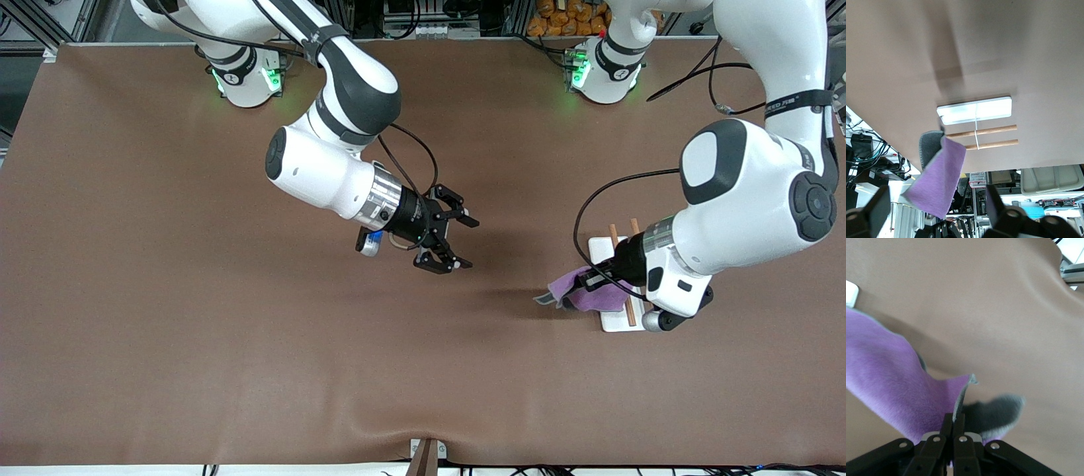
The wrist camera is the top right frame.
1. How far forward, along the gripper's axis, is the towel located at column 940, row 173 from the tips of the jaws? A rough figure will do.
Around 6in.
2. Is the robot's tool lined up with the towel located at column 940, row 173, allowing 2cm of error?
Nope.
